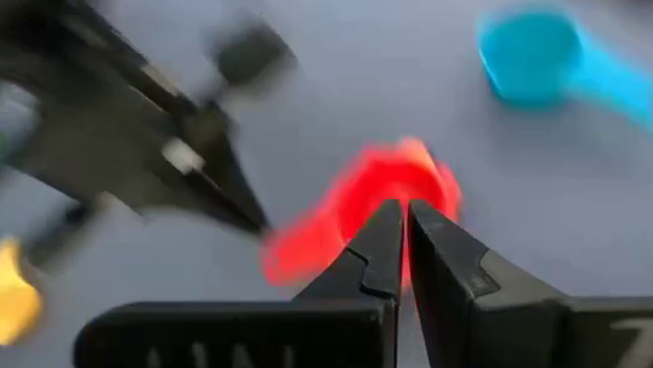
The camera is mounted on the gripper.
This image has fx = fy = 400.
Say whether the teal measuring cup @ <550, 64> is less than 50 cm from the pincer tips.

yep

